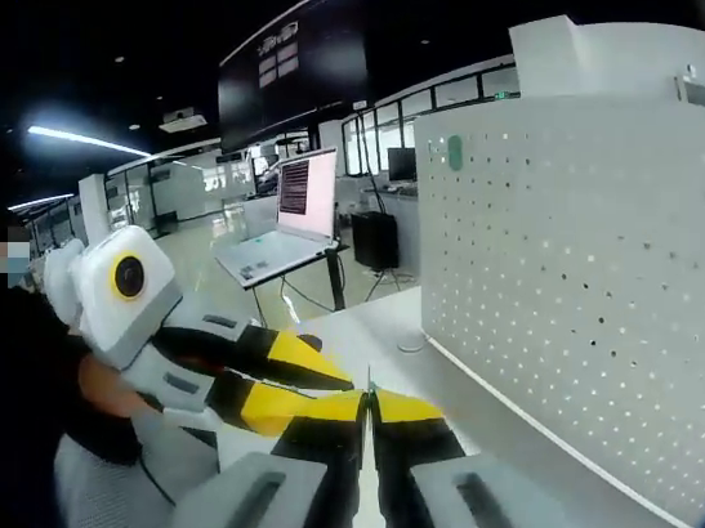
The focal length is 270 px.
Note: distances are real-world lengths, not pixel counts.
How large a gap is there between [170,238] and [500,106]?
5.91m

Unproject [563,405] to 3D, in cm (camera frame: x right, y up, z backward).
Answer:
(23.3, -15.9, -20.5)

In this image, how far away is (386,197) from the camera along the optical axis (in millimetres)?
2675

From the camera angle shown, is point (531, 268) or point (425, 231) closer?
point (531, 268)

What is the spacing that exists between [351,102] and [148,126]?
5.46 metres

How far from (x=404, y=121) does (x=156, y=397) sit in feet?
17.03

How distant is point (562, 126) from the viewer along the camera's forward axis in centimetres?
16.0

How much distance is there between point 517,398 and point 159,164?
6235 mm

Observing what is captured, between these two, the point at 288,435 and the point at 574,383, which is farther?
the point at 574,383

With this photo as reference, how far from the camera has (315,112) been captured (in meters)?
0.52

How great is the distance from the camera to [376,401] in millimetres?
92

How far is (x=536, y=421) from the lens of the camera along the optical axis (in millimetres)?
243

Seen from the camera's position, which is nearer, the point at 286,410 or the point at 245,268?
the point at 286,410

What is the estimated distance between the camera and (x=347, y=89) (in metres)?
0.45

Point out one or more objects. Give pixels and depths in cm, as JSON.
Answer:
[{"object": "board", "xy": [580, 294], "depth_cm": 18.4}, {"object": "open laptop", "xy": [284, 210], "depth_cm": 85.9}]

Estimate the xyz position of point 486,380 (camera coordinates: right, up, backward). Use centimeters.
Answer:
(19.0, -16.8, -33.1)

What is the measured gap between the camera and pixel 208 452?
0.26 m

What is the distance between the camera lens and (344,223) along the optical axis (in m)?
4.36
